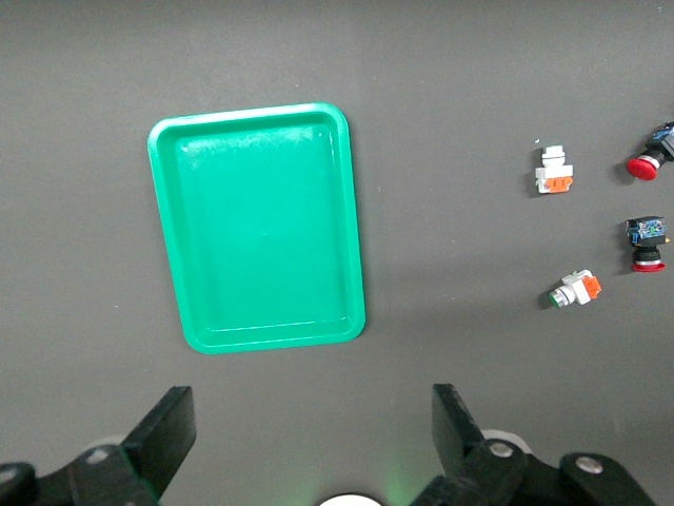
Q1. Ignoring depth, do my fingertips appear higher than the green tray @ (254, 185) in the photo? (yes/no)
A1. No.

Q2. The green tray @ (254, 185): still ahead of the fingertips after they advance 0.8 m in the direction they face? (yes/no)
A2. No

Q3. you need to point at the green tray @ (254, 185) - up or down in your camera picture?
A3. I'd say up.

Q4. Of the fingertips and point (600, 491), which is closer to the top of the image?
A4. The fingertips are nearer the top of the image than point (600, 491).

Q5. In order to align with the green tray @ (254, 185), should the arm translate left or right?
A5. left

